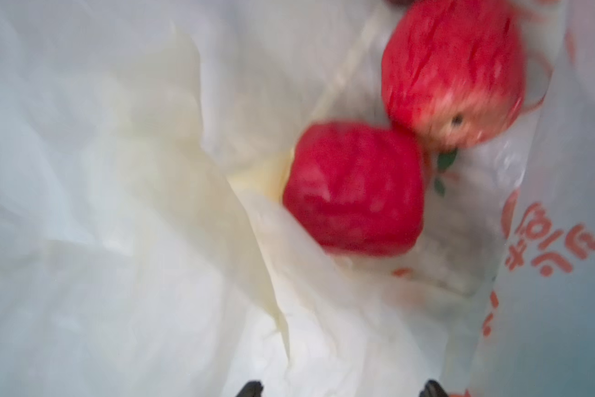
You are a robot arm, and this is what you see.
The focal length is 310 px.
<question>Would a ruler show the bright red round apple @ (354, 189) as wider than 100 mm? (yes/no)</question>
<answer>no</answer>
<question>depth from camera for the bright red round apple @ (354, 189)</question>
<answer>5 in</answer>
